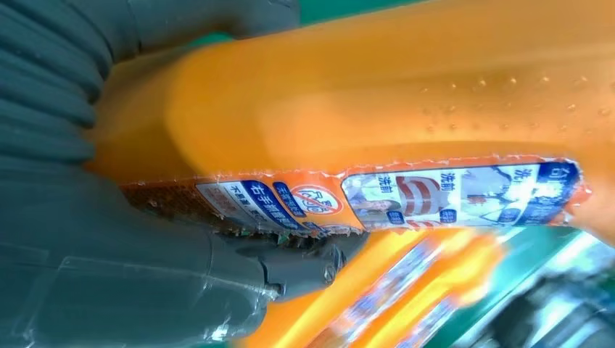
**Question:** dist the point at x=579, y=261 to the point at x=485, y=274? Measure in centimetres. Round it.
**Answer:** approx. 58 cm

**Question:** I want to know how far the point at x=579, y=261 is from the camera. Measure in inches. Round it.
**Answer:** approx. 30 in

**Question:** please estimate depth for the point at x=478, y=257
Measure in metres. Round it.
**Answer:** approx. 0.40 m

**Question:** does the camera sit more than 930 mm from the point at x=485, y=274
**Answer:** no

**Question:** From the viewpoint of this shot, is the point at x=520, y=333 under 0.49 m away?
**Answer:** no

